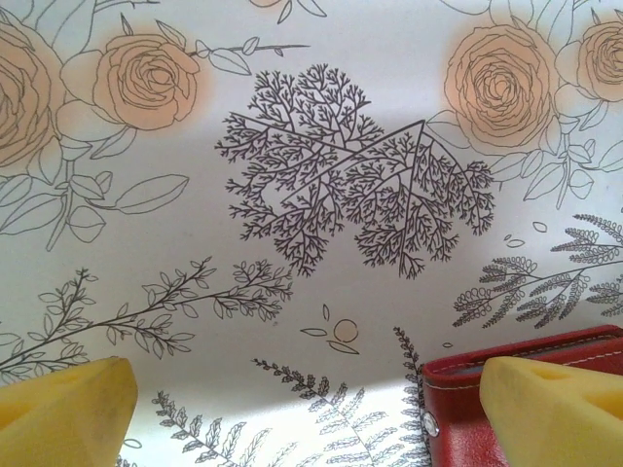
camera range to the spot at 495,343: 12.2 cm
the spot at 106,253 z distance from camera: 10.3 cm
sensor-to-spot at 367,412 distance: 11.6 cm
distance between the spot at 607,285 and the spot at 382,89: 10.2 cm
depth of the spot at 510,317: 12.3 cm
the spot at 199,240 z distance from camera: 10.6 cm
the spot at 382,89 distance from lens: 11.3 cm
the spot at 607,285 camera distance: 12.8 cm
